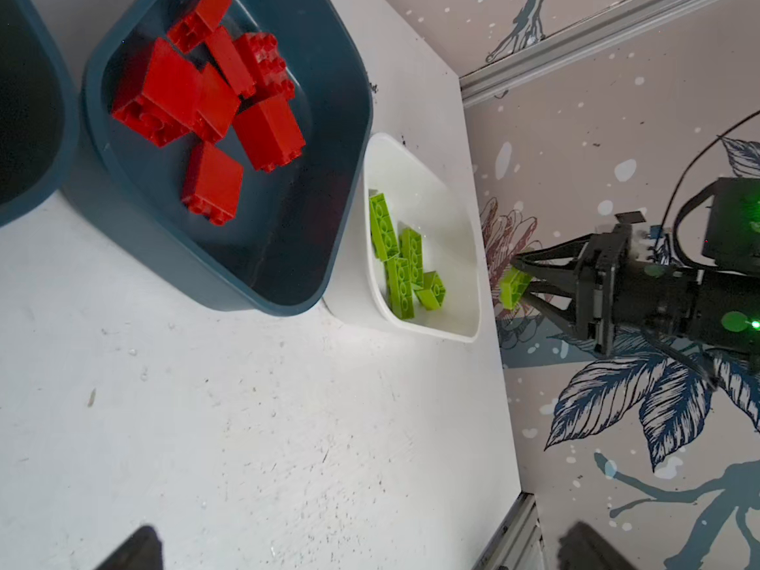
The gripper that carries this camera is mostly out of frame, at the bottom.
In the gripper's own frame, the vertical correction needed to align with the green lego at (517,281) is 10 cm down.
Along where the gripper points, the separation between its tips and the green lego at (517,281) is 34 cm.
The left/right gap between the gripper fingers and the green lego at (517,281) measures 16 cm to the right.
